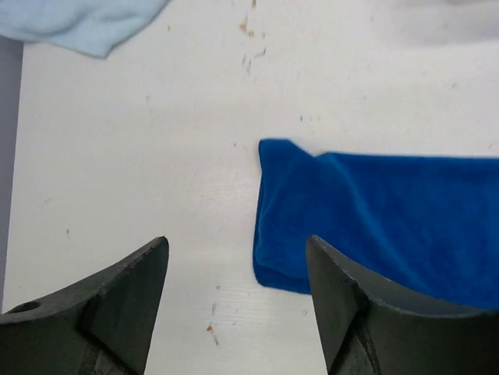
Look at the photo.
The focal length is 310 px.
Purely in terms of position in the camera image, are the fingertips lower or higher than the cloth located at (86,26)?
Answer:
lower
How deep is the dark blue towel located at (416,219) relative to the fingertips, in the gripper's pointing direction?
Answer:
approx. 9.2 centimetres
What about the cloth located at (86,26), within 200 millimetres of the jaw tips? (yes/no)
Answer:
no
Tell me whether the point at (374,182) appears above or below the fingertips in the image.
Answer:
above
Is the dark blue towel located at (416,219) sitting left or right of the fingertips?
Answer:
right
